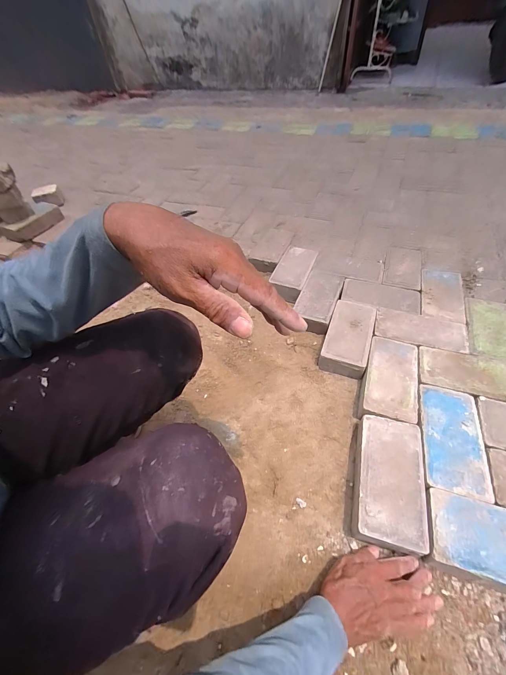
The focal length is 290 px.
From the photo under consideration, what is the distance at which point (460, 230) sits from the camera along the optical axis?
999 mm

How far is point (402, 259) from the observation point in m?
0.930

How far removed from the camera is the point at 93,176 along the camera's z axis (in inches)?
61.62

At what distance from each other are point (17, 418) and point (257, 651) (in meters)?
0.383

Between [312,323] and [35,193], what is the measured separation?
1.365 metres

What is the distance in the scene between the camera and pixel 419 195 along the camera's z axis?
1.215m

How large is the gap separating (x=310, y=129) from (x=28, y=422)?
2.233 meters

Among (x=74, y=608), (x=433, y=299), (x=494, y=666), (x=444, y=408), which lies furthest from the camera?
(x=433, y=299)

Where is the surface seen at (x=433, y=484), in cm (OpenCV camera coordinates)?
(30.8, 25.0, 48.7)

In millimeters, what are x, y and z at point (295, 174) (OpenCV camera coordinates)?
(208, -802, 1403)

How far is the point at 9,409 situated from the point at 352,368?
2.014 ft

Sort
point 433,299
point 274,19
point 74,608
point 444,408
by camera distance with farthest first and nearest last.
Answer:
1. point 274,19
2. point 433,299
3. point 444,408
4. point 74,608

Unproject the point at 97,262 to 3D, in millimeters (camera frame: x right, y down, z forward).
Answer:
(-131, -63, 240)

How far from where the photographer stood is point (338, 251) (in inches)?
37.67

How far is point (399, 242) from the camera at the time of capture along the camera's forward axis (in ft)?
3.247

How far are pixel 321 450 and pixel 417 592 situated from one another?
0.243m

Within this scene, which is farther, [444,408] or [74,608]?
[444,408]

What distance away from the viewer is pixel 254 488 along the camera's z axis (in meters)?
0.548

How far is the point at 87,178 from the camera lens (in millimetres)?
1549

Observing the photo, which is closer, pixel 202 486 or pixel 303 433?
pixel 202 486

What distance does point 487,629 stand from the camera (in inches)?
16.42

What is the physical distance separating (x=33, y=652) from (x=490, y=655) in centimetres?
57.2

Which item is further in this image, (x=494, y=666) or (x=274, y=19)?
(x=274, y=19)
